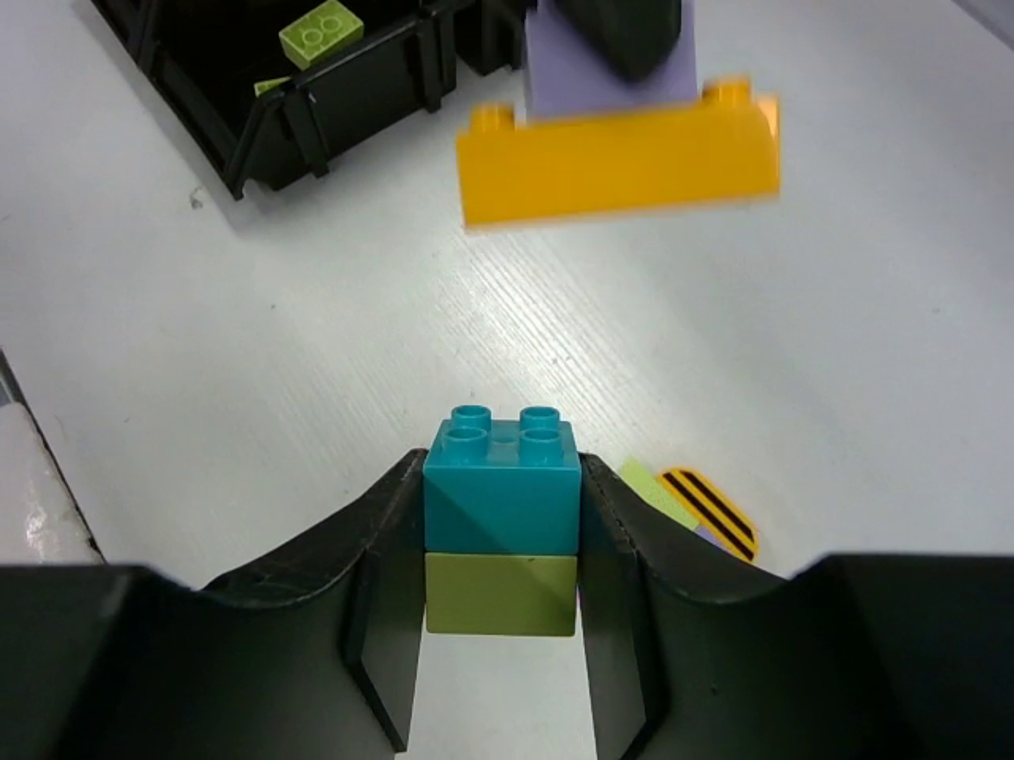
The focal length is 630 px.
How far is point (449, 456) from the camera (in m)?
0.13
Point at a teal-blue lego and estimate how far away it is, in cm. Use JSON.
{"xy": [501, 478], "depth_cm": 12.3}
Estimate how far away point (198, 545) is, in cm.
32.5
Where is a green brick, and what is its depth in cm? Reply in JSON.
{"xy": [498, 594], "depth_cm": 13.1}
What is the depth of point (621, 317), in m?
0.38
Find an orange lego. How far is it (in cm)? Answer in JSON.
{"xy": [705, 151], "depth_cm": 12.0}
